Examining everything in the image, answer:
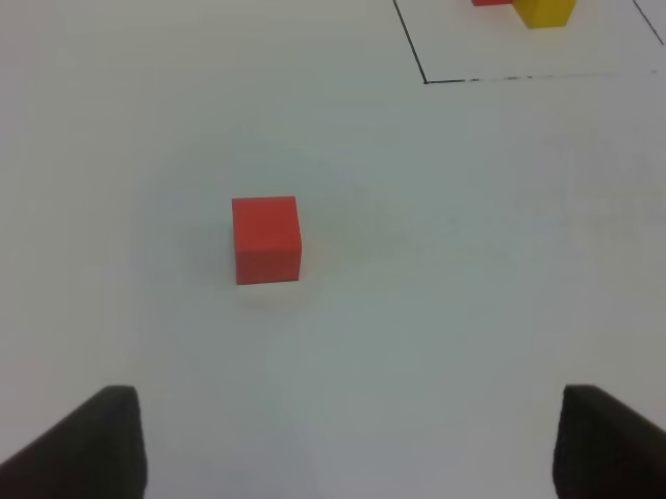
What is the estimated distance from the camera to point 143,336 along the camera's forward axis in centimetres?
36.4

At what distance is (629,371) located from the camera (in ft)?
1.227

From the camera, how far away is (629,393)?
0.366m

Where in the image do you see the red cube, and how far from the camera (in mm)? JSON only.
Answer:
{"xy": [266, 239], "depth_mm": 354}

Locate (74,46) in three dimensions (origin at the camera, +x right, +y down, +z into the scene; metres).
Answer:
(-0.201, -0.156, 0.500)

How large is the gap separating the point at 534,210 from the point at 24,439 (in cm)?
34.1

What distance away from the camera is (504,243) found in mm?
422

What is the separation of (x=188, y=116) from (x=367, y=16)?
19.1 cm

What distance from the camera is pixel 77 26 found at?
514mm

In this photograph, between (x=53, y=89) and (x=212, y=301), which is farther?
(x=53, y=89)

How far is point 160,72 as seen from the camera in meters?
0.491

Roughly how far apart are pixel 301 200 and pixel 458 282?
4.66 inches

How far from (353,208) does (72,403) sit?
0.684ft

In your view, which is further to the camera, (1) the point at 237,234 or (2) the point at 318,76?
(2) the point at 318,76

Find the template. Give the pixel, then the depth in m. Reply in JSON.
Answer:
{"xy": [479, 52], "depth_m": 0.535}

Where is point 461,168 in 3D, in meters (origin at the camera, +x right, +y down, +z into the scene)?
(0.094, -0.056, 0.458)

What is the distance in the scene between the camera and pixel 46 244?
0.395 meters

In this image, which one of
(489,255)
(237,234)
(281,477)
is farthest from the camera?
(489,255)

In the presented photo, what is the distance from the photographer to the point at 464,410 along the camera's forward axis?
35.3 cm
